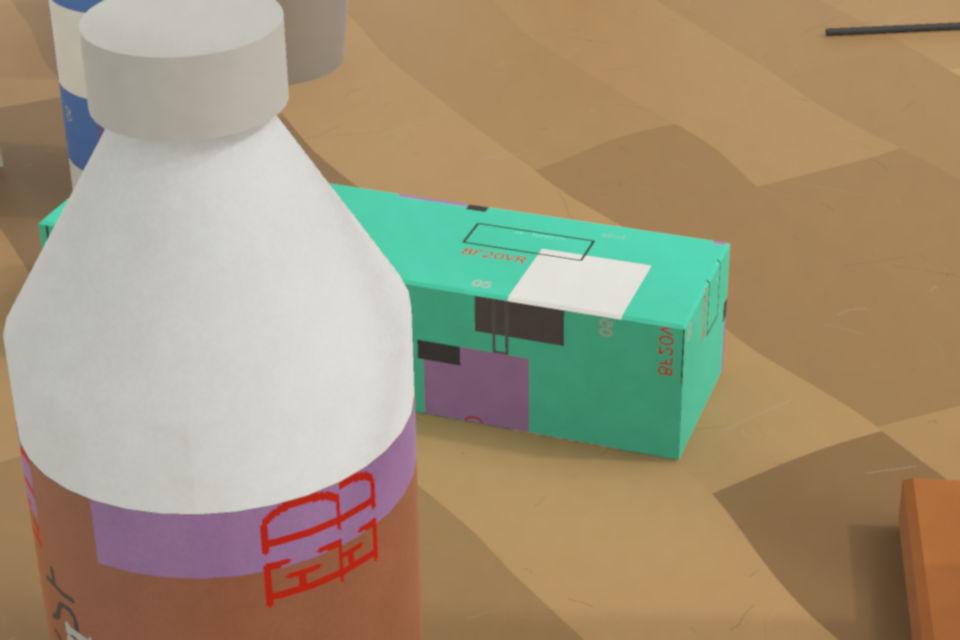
When pixel (504, 435) and pixel (251, 155) are compared by distance to the camera, the closer is pixel (251, 155).
The range from the camera to pixel (75, 244) is 30 centimeters.
The camera sees pixel (746, 462) at a depth of 48 centimeters.
Pixel (10, 549) is at a depth of 45 centimeters.
From where the picture was taken, pixel (780, 494) is about 47 centimeters away.
